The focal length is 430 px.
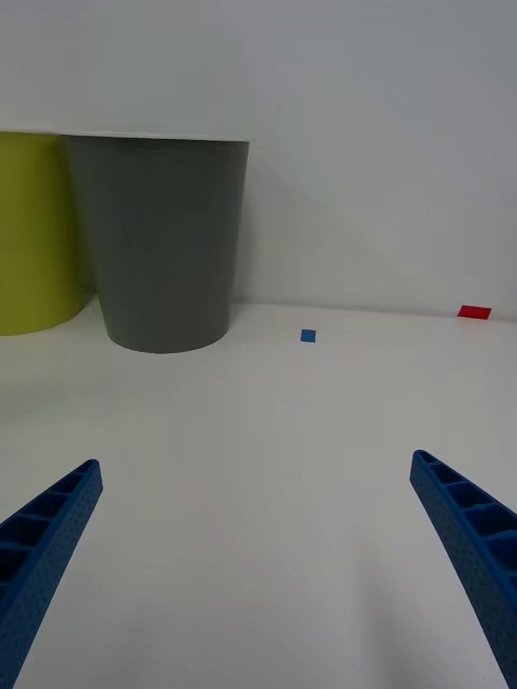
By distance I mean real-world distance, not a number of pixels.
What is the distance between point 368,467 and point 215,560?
137mm

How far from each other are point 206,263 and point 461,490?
1.223 feet

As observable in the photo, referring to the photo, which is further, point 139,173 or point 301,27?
point 301,27

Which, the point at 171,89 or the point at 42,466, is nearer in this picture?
the point at 42,466

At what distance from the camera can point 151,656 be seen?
0.214 m

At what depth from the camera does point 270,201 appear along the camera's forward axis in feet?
1.894

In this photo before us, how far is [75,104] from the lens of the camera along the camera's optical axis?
1.831 ft

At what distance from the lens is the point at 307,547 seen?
26.5 cm

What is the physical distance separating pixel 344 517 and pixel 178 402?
0.640 feet

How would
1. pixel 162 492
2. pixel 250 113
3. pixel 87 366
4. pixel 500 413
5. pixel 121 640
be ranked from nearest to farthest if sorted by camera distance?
1. pixel 121 640
2. pixel 162 492
3. pixel 500 413
4. pixel 87 366
5. pixel 250 113

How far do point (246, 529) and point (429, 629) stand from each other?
11.8cm

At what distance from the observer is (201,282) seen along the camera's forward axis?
0.469m

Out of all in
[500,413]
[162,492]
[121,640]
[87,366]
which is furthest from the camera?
[87,366]

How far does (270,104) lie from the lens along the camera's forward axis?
52.3 centimetres

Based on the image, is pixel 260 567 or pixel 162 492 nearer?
pixel 260 567

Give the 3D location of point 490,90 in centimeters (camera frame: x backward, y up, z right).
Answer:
(-47.5, 29.2, 26.9)

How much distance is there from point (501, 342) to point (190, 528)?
451 mm

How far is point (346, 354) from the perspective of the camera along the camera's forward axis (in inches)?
19.80

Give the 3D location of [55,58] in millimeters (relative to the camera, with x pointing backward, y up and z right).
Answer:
(-537, 372, -255)

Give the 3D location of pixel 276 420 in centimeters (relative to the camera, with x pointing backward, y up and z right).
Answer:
(-38.7, -6.6, 2.0)

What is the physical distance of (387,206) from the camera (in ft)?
1.815

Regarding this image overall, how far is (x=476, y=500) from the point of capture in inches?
4.95

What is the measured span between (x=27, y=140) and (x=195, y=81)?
21.6cm
